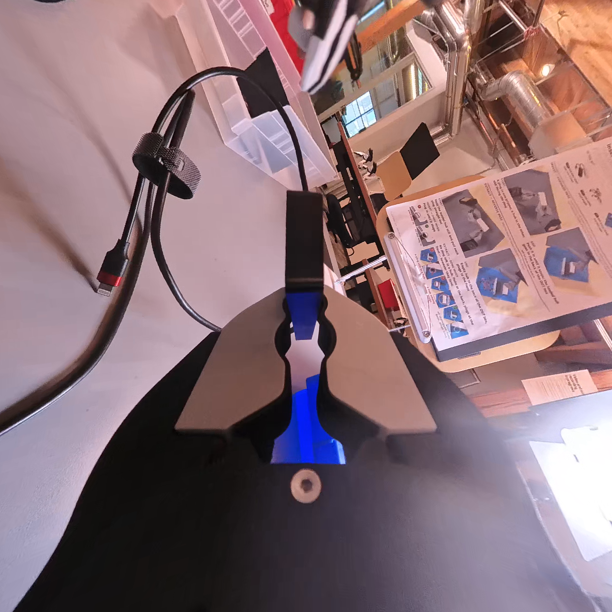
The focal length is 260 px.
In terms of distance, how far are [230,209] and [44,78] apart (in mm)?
166

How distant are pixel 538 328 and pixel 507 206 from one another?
0.23 metres

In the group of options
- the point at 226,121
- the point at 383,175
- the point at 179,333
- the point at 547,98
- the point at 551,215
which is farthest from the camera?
the point at 547,98

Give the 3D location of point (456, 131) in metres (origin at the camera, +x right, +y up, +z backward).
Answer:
(2.602, 3.014, -4.426)

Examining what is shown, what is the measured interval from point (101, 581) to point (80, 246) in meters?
0.16

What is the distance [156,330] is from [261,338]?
11.3 centimetres

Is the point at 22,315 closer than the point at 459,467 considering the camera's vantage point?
No

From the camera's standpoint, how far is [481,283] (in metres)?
0.46

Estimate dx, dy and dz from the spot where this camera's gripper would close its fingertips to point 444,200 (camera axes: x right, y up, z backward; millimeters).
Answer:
(263, 193, -344)

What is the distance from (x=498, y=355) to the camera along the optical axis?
1.444 ft

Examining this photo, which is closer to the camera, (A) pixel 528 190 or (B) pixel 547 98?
(A) pixel 528 190

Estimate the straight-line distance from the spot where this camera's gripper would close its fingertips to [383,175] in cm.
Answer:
237.7

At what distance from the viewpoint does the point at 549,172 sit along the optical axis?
0.47 metres

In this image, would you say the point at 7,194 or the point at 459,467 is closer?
the point at 459,467

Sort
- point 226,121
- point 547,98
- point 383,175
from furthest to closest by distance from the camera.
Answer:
point 547,98
point 383,175
point 226,121

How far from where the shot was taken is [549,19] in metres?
2.62

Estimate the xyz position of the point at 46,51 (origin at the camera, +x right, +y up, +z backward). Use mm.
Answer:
(-166, 163, -165)

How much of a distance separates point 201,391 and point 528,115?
4.32 metres

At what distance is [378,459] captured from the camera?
57 mm

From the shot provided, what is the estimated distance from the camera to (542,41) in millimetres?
3262

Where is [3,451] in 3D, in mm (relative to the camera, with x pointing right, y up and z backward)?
(-114, -55, -97)

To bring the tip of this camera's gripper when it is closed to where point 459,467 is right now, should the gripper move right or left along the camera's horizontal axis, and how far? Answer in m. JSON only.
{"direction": "right", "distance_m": 0.034}

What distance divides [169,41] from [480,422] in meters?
0.47

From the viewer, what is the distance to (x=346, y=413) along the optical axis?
6.8 centimetres

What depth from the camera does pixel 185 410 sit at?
6.8 cm

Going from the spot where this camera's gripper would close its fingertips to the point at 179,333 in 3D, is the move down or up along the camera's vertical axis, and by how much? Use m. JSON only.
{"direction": "down", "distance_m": 0.028}

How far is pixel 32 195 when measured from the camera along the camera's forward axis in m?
0.13
